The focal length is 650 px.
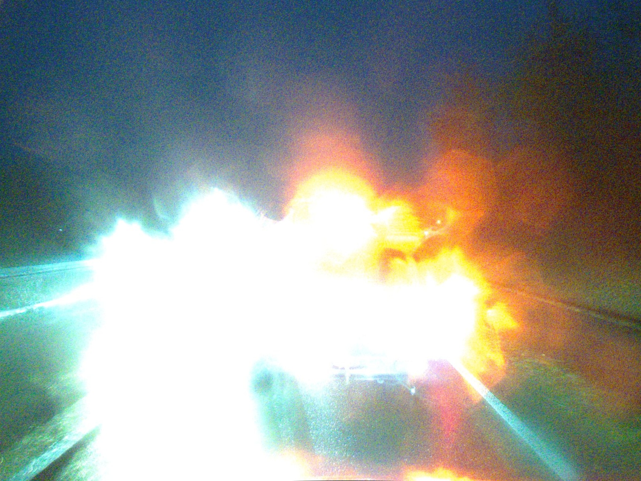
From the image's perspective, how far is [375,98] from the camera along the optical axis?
5.39 metres

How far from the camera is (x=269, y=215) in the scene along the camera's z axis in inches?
209

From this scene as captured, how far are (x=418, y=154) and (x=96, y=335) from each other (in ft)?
21.0

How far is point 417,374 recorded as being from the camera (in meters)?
5.20

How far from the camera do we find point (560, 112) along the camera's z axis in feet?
79.8

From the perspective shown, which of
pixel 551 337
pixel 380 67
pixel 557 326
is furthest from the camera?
pixel 557 326

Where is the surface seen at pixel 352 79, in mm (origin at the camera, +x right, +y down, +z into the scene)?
(257, -1239, 5205)

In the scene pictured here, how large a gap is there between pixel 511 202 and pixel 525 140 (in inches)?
123

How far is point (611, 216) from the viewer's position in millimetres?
19338

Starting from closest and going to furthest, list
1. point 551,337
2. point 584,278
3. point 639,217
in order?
point 551,337, point 639,217, point 584,278

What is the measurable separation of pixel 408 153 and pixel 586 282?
1418 cm

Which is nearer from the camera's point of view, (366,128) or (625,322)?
(366,128)

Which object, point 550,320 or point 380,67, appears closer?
point 380,67

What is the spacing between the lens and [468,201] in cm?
3752

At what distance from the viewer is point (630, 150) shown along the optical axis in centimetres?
1936

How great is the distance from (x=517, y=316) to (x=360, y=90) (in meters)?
7.62

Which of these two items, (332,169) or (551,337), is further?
(551,337)

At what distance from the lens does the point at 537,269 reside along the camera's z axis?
22.8 metres

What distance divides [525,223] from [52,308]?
66.3 ft

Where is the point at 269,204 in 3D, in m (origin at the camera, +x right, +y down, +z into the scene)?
(-0.41, -0.28, 5.25)

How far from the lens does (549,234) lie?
81.3 ft

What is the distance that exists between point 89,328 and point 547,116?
62.0 feet

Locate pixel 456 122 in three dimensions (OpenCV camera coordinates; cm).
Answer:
(780, -648, 3682)
